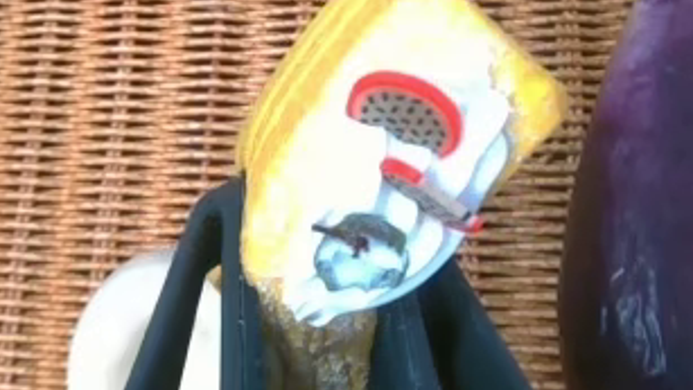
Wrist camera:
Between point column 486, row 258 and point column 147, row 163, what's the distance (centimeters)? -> Approximately 11.2 cm
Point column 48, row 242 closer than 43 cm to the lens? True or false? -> True
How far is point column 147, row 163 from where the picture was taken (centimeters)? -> Approximately 23.7 cm
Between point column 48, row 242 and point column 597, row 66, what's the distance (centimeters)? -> Approximately 18.7 cm
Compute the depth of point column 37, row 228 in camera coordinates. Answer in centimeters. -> Approximately 22.8 cm
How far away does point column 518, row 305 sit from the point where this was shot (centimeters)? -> Approximately 22.8 cm
